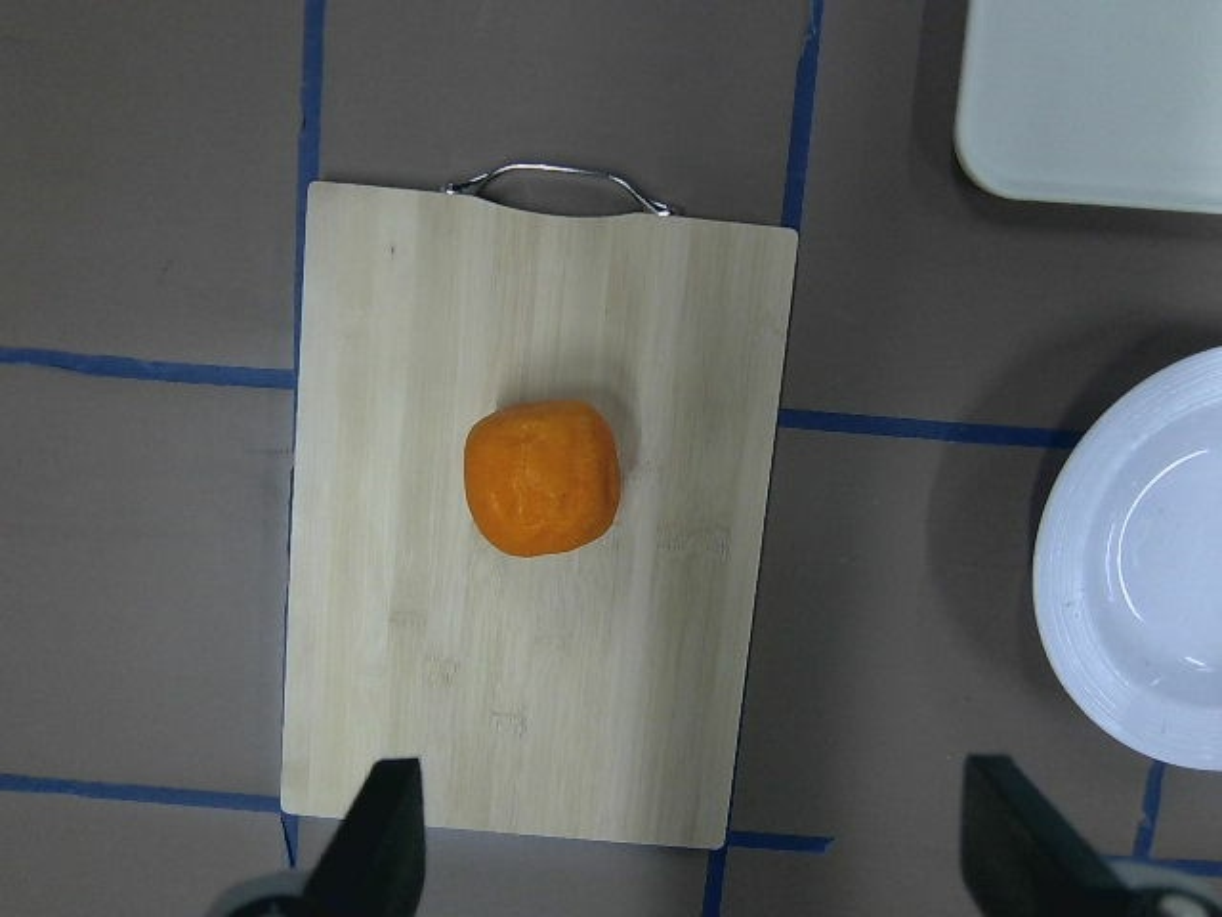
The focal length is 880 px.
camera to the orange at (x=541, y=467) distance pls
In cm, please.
Approx. 38.4 cm.
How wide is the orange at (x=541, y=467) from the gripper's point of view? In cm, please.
Approx. 6.9 cm.
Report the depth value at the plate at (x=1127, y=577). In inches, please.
Approx. 18.3 in.
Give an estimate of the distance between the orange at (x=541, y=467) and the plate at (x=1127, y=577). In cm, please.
Approx. 31.7 cm.
